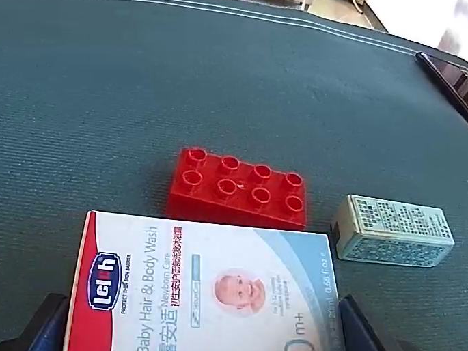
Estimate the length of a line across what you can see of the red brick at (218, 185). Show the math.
True size ≈ 6.5 cm
Endpoints: (171, 181), (305, 195)
Size in pixels = sqrt((305 - 171)^2 + (195 - 181)^2) = 135 px
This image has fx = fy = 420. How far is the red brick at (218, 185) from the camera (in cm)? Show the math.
Depth = focal length * true size / size in pixels = 420 * 6.5 / 135 = 20.2 cm
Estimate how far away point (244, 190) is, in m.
0.191
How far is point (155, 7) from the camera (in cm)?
37.6
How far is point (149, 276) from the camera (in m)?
0.108
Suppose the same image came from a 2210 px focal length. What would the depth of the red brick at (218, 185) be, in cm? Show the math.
Depth = focal length * true size / size in pixels = 2210 * 6.5 / 135 = 106.4 cm
